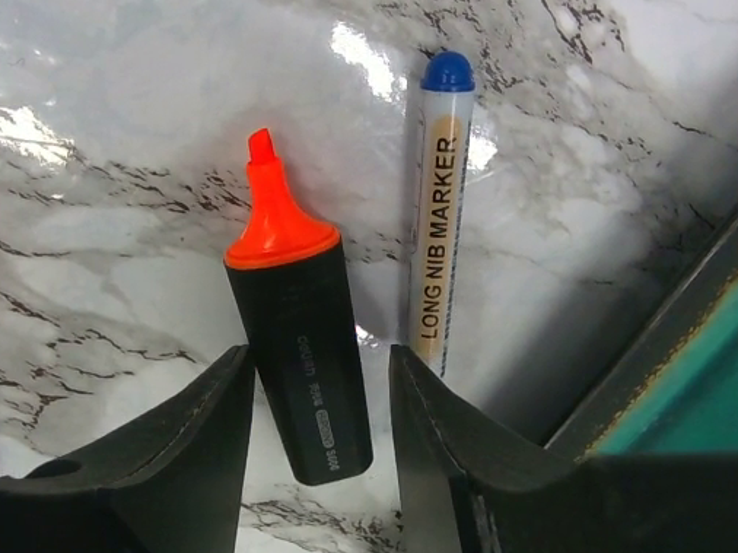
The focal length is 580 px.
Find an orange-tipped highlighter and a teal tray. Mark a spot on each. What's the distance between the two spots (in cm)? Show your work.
Orange-tipped highlighter: pixel (298, 369), depth ≈ 14.2 cm
Teal tray: pixel (734, 353), depth ≈ 16.0 cm
Gap in the image plane ≈ 12.2 cm
Depth gap = 16.0 − 14.2 = 1.8 cm
Distance = √(gap in the image plane² + depth gap²) = √(12.2² + 1.8²) = 12.3 cm
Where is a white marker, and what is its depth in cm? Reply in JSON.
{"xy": [435, 266], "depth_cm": 14.2}
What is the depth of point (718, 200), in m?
0.151
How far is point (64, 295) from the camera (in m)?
0.142
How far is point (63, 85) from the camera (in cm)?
12.0
